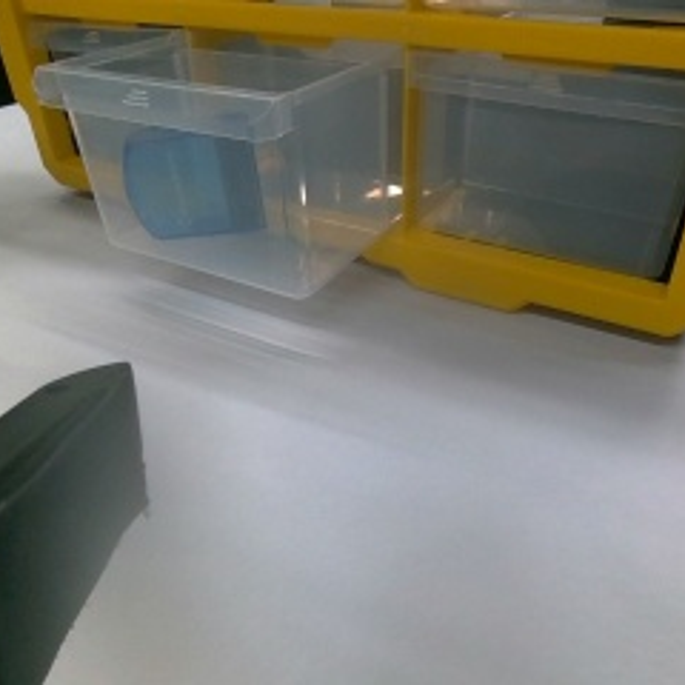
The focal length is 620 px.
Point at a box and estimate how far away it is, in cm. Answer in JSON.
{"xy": [563, 146], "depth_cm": 24.9}
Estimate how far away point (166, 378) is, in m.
0.244
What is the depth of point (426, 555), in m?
0.177
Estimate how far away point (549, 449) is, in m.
0.211
